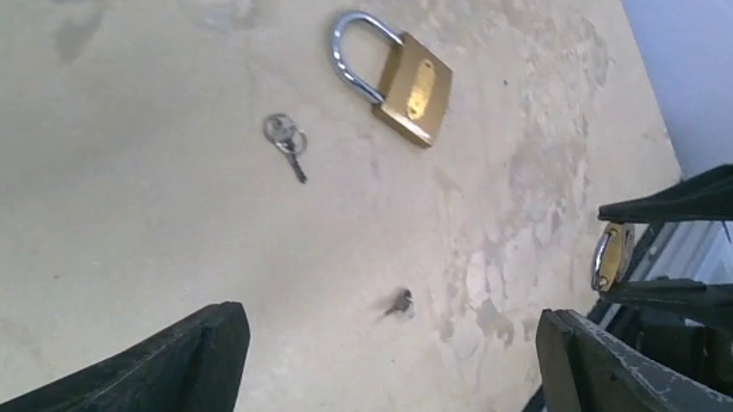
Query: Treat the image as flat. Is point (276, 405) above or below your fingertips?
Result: below
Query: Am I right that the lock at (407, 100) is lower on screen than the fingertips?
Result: no
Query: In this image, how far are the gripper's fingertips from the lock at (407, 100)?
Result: 28.7 centimeters
